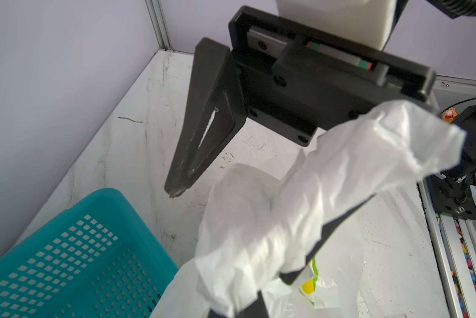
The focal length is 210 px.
### From the end effector's own viewpoint, up or down to point at the blue-green basket at x=78, y=284?
down

### Determine if the end effector, advanced 0.3 m along its pointing direction, would still be short of the blue-green basket at x=78, y=284.
no

### In the left-right direction, how far is the blue-green basket at x=78, y=284 from the fingers? Roughly is fine.
left by 0.25 m

